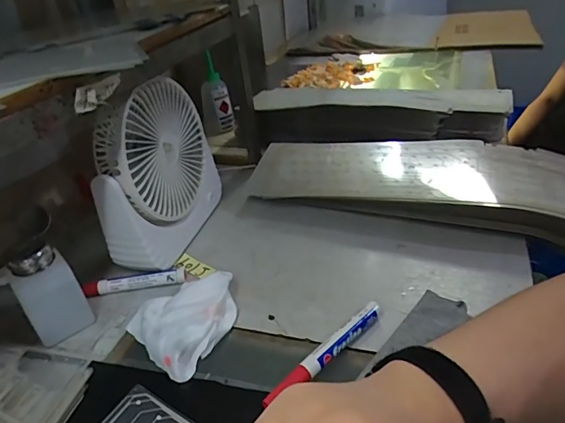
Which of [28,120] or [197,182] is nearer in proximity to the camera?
[28,120]

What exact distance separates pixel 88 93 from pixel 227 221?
278 millimetres

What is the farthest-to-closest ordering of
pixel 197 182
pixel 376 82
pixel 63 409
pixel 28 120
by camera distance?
pixel 376 82 → pixel 197 182 → pixel 63 409 → pixel 28 120

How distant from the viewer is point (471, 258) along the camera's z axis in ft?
1.584

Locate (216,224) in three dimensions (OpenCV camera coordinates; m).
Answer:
(-0.089, 0.017, 0.593)

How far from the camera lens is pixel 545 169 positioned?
53.4 centimetres

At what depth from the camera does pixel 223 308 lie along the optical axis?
44.9 cm

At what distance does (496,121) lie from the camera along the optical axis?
0.659 metres

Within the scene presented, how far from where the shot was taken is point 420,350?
27.1 cm

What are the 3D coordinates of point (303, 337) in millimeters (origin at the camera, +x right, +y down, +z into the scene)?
(20, 120, 418)

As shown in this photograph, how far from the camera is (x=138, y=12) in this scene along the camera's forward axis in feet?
2.737

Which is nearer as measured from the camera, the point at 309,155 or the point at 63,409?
the point at 63,409

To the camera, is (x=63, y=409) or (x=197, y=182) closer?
(x=63, y=409)

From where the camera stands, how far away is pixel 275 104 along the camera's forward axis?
80.9 cm

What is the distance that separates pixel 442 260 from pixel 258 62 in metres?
1.035

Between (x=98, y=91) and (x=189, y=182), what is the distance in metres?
0.201

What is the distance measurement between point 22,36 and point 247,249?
1.413 feet

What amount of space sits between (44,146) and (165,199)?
289 millimetres

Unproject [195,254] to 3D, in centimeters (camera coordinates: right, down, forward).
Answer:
(-10.8, 5.3, 54.8)

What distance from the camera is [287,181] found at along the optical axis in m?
0.590

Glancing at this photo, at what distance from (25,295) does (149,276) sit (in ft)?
0.411

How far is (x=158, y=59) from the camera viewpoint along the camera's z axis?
43.9 centimetres

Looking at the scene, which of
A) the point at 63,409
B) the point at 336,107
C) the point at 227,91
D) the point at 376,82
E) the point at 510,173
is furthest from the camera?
the point at 376,82
